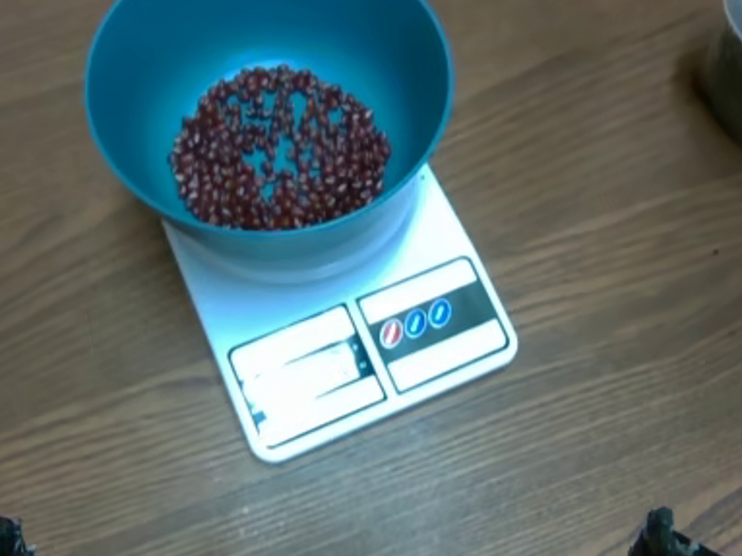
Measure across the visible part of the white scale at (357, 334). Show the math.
Real size ~ 15.0 cm
Edge pixels: (211, 349), (471, 247)
Size in pixels = sqrt((471 - 211)**2 + (349 - 247)**2) = 279 px
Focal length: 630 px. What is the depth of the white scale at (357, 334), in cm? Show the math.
Distance from the camera = focal length * real size / size in pixels = 630 * 15.0 / 279 = 33.9 cm
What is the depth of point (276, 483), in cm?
32.5
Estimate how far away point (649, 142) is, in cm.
39.7
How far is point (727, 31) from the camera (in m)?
0.367
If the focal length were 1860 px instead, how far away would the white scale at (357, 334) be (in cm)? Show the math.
Distance from the camera = focal length * real size / size in pixels = 1860 * 15.0 / 279 = 100.0 cm
